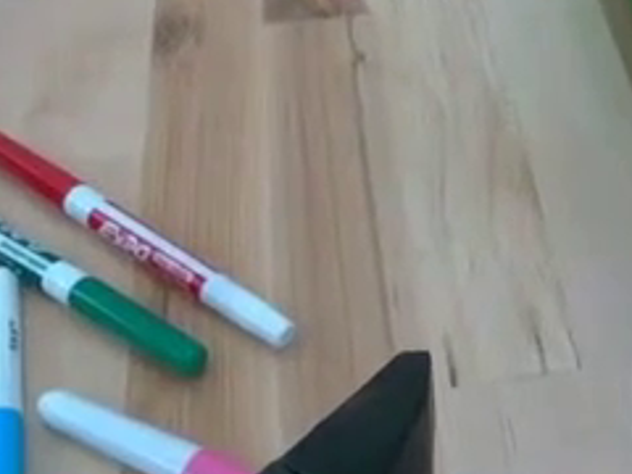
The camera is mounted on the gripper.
The z-distance from the camera to the surface at (19, 80) is 34 cm.
Along the camera's viewing axis, the surface at (477, 354) is 25 cm out.
Looking through the camera, the surface at (472, 467) is about 23 cm away.
The real-world distance between the surface at (477, 354) and the surface at (388, 72) is approximately 12 cm.
The surface at (185, 127) appears at a camera distance of 32 cm.
The z-distance from the camera to the surface at (119, 175) is 31 cm.
The camera's distance to the surface at (551, 98) comes out to 30 cm.
